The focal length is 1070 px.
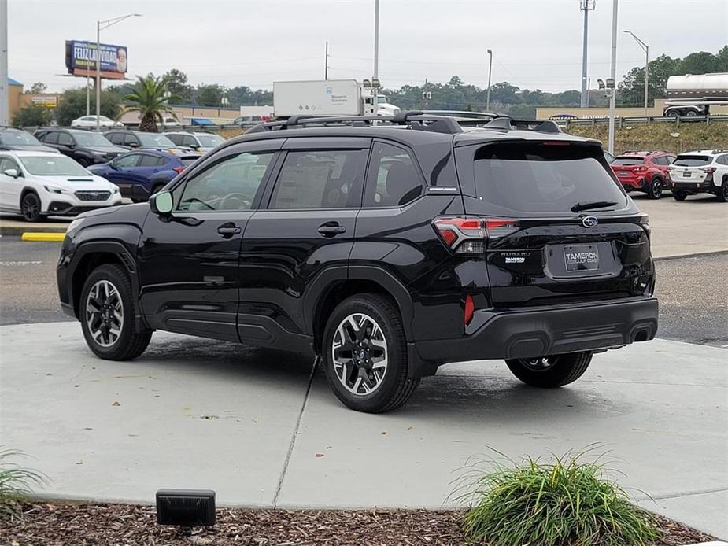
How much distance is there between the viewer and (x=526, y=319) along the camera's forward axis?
250 inches

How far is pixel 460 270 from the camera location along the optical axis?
20.9 feet

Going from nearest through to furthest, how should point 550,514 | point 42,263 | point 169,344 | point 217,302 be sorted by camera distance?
point 550,514
point 217,302
point 169,344
point 42,263

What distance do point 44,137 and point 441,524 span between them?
33.8 metres

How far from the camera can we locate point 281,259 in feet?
24.0

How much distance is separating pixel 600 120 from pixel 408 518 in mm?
62042

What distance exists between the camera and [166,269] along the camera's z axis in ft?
26.6

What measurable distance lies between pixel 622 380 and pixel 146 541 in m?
4.72

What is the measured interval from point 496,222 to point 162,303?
9.84 ft

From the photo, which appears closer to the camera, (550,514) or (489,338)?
(550,514)

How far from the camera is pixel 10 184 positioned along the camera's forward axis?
23.0m

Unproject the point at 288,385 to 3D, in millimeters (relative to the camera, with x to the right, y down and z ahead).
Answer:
(-560, 831, 7895)

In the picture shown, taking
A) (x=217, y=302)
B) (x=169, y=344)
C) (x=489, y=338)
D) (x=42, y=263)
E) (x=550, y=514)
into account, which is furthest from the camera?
(x=42, y=263)

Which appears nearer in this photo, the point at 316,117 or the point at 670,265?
the point at 316,117

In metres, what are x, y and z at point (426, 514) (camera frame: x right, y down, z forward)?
(0.29, 1.12, 4.95)

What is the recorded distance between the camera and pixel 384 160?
703 centimetres

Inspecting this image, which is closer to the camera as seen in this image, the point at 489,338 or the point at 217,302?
the point at 489,338

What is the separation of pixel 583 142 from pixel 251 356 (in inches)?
135

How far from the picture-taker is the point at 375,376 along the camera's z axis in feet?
22.6

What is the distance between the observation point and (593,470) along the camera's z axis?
15.7ft

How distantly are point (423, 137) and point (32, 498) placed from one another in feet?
10.8

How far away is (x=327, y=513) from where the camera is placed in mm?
4977

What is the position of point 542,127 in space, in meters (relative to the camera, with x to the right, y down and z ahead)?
(1.25, -1.02, 7.44)
